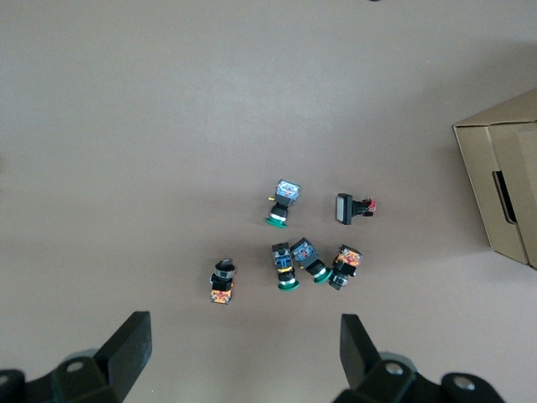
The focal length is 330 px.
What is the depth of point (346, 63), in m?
0.54
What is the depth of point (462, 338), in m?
0.64
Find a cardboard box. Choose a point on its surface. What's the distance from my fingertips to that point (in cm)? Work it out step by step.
Where the fingertips would meet: pixel (249, 321), depth ≈ 16.4 cm
Cardboard box: pixel (497, 138), depth ≈ 46.5 cm
Ahead = object depth − fingertip depth = 46.5 − 16.4 = 30.1 cm
Right of the fingertips ≈ 33.9 cm
Down from the fingertips ≈ -15.2 cm
Distance = √(ahead² + right² + down²) = √(30.1² + 33.9² + (-15.2)²) = 47.8 cm
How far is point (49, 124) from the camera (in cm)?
54.0
